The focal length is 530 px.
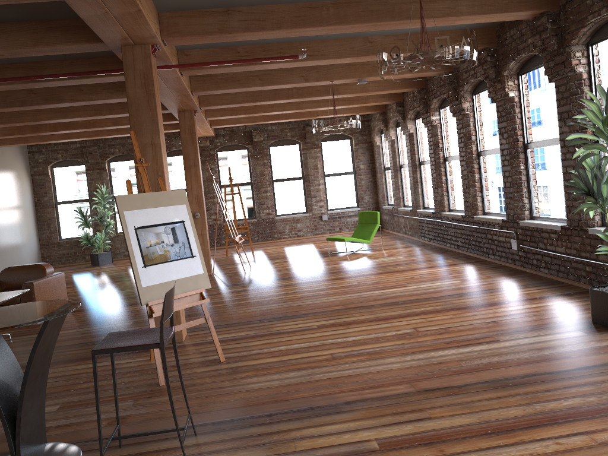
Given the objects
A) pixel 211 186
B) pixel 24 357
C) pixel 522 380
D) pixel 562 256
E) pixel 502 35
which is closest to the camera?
pixel 522 380

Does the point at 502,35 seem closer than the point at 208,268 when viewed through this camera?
Yes

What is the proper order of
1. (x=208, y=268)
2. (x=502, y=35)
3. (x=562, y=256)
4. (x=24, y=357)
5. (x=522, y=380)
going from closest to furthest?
(x=522, y=380) → (x=24, y=357) → (x=562, y=256) → (x=502, y=35) → (x=208, y=268)

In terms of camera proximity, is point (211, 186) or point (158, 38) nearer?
point (158, 38)

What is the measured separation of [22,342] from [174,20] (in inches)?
161

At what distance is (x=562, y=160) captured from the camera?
614 centimetres

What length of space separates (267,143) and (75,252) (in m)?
6.00

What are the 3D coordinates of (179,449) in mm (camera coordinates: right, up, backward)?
(-744, -1461, -3130)

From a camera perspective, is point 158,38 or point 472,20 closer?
point 158,38

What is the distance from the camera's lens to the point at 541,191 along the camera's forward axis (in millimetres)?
6943

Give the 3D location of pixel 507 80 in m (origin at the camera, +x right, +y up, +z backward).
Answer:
(2.78, 1.68, -7.19)

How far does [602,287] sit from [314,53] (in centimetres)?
439

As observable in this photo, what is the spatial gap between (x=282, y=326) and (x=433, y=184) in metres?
5.84

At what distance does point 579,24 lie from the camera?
5.51m

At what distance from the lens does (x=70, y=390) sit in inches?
171

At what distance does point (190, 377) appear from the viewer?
14.3 feet

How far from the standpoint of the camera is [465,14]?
18.7 feet

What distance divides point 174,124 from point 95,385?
10.3m

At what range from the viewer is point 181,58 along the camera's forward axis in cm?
682

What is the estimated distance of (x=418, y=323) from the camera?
5.24m

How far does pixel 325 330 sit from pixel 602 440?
292 centimetres

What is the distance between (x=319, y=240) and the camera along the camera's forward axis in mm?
13976

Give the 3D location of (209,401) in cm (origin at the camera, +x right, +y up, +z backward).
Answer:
(-69, -143, -382)
